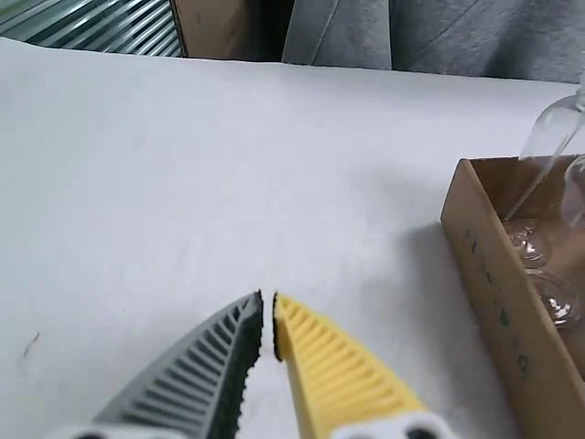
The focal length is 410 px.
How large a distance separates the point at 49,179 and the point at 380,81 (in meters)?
0.316

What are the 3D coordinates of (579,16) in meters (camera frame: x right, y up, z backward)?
(0.238, 0.170, -0.340)

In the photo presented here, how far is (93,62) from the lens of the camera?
0.466 meters

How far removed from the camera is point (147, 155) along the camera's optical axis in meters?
0.357

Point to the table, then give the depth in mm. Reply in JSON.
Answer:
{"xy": [183, 182], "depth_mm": 332}

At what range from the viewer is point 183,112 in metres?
0.399

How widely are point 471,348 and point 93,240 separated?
252mm

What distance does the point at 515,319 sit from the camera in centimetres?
19.3

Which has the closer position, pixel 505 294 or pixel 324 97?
pixel 505 294

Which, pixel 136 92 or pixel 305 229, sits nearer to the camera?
pixel 305 229

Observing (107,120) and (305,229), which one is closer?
(305,229)

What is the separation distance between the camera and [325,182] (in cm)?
32.6

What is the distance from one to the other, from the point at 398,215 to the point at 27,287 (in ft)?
0.819

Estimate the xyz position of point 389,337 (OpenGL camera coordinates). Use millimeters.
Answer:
(54, -66, -231)

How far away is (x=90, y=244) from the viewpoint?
287 millimetres

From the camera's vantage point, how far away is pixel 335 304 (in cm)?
24.8

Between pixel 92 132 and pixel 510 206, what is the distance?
348mm

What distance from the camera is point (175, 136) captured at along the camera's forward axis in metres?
0.375
